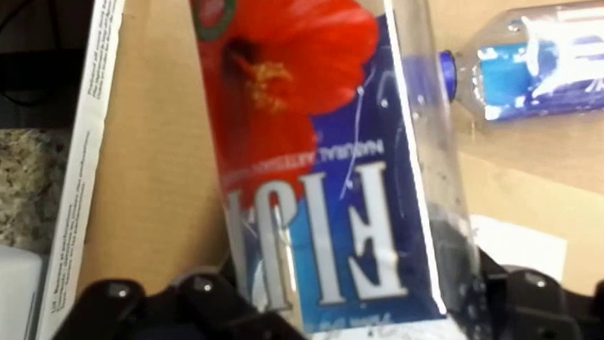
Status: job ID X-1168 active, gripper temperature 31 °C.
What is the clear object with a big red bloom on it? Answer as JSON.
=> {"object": "water bottle"}
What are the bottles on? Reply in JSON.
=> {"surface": "brown cardboard-like surface"}
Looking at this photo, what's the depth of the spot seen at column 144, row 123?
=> 33.1 cm
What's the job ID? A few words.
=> Job ID X-1168
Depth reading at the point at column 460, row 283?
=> 13.1 cm
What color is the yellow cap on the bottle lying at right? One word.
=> Blue
